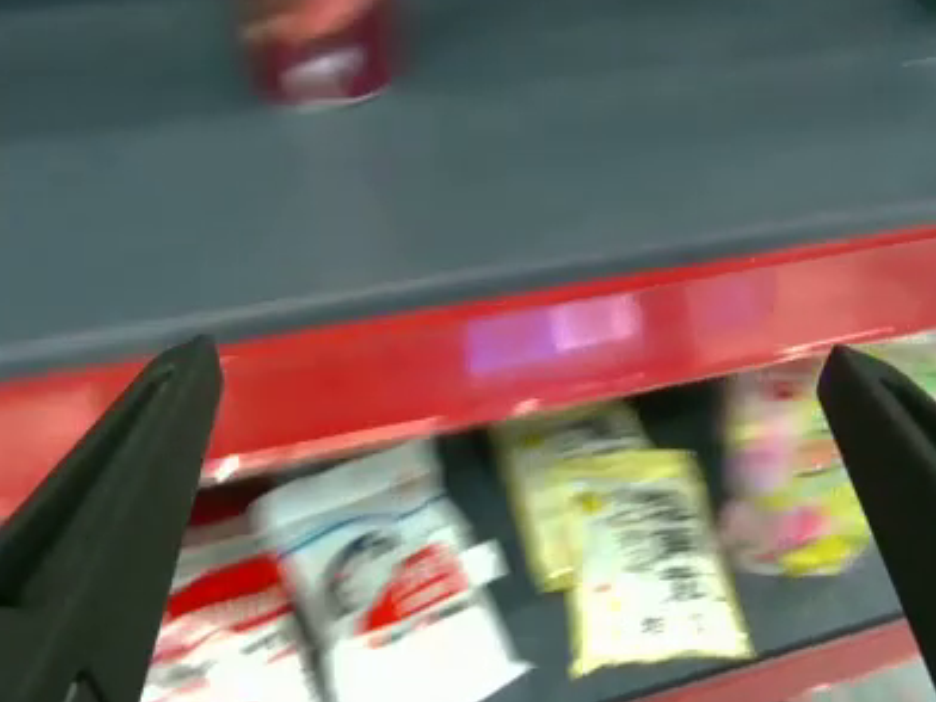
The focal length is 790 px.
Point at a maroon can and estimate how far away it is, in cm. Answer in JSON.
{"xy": [316, 13], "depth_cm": 30.3}
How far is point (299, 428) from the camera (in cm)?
23.6
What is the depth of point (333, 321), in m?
0.24
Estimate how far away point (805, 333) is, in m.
0.27
